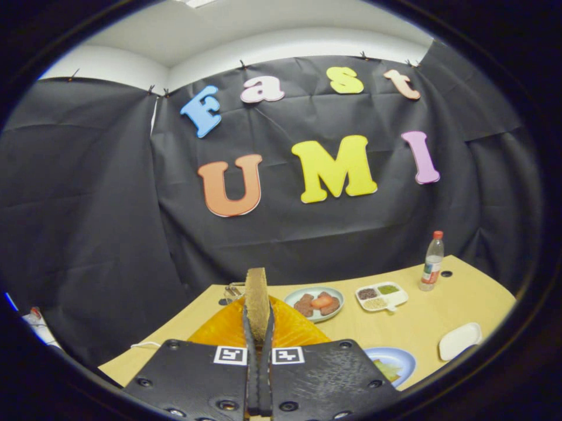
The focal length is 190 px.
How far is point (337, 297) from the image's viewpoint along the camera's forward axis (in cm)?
54.8

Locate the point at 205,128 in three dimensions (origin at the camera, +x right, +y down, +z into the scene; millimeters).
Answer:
(-401, -514, 873)

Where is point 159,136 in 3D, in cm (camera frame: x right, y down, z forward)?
(-68.2, -49.6, 83.0)

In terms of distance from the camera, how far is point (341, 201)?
2.687 ft

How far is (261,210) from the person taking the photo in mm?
861

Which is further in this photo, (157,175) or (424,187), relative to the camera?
(157,175)

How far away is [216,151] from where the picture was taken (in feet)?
2.887

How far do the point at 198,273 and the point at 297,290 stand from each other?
0.574 meters

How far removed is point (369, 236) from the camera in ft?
2.597

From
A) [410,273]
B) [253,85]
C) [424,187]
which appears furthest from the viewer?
[253,85]

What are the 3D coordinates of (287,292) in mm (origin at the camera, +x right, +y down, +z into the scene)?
(29, 361, 660)

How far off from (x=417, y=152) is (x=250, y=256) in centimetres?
103.3

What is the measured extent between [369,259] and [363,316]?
41.9cm

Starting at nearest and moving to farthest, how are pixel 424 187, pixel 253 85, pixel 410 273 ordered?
pixel 410 273 → pixel 424 187 → pixel 253 85

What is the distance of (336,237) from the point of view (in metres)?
0.813

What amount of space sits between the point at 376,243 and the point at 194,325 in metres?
0.835

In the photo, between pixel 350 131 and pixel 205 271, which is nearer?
pixel 350 131

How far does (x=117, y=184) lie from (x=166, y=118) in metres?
0.568

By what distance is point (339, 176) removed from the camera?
2.674ft

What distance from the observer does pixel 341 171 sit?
812 millimetres

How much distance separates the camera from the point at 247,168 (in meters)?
0.868

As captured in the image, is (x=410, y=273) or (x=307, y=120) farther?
(x=307, y=120)

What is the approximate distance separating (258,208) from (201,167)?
38.6 cm
